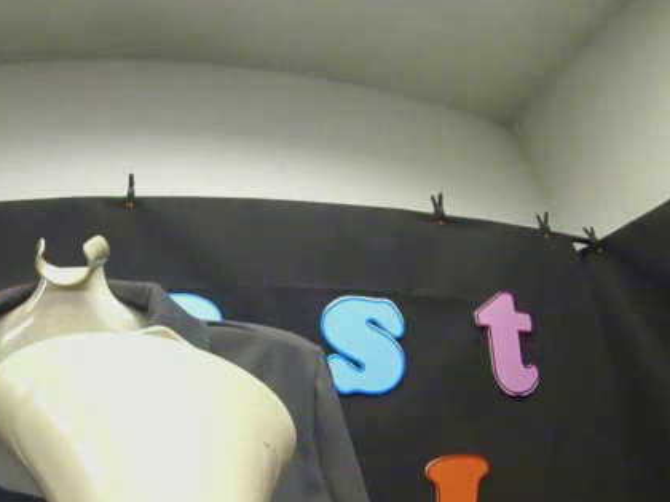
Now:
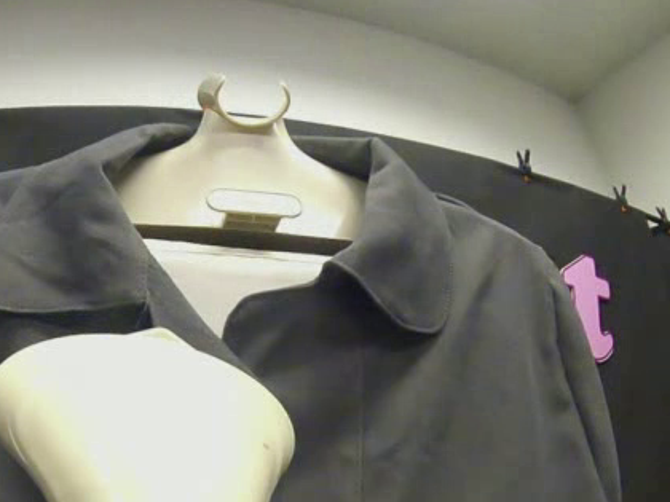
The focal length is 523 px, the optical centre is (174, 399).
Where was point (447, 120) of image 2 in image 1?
[373, 167]
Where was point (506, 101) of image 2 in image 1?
[434, 137]
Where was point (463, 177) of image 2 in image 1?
[374, 232]
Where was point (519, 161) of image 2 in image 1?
[433, 206]
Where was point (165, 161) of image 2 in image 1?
[8, 321]
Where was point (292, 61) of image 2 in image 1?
[221, 124]
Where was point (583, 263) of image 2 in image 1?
[499, 301]
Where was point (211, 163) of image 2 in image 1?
[42, 319]
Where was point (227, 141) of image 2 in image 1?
[54, 298]
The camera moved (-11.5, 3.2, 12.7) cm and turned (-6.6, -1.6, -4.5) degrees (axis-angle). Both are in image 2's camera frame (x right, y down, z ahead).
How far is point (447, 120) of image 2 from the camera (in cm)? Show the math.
Match in image 1: (373, 167)
Lens distortion: too large to triangulate
Depth ≈ 173.9 cm
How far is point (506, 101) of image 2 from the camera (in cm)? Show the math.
Match in image 1: (434, 137)
Lens distortion: too large to triangulate
Depth ≈ 180.1 cm
